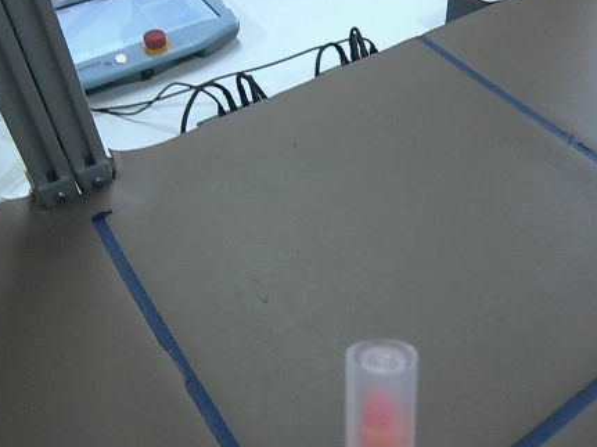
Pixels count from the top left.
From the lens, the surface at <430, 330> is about 0.459 metres away.
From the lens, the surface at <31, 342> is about 0.475 metres away.
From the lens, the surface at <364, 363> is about 0.139 metres away.
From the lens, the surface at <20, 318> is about 0.489 metres away.
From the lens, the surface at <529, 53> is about 0.689 metres away.
